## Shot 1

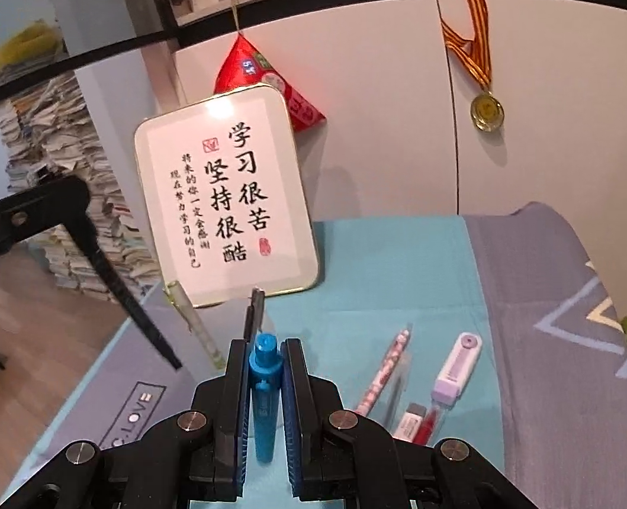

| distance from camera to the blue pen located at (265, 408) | 113 mm |
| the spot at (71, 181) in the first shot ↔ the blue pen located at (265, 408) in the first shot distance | 120 mm |
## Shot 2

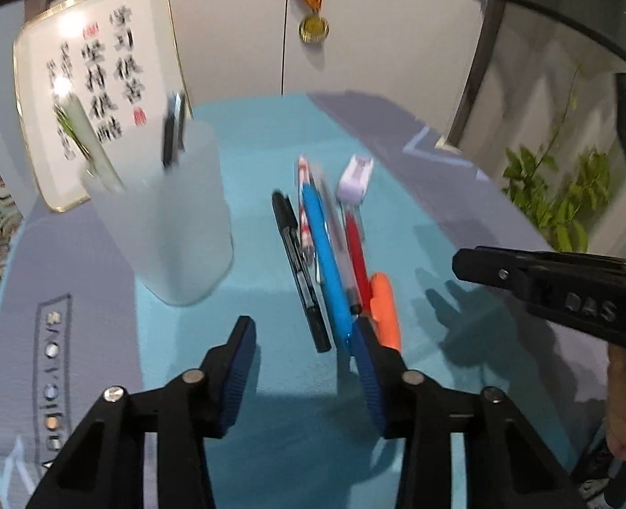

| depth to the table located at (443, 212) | 246 mm |
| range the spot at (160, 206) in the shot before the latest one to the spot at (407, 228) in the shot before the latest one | 323 mm |
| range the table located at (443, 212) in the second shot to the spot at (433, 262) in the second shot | 69 mm |
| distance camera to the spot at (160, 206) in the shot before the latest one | 407 mm |
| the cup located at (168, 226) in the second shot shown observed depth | 116 mm |
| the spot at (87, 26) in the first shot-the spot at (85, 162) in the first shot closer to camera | The spot at (87, 26) in the first shot |
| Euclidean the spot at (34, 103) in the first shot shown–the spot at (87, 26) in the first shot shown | 564 mm |
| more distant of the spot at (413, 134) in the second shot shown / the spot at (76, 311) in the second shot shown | The spot at (413, 134) in the second shot shown |
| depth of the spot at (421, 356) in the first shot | 315 mm |
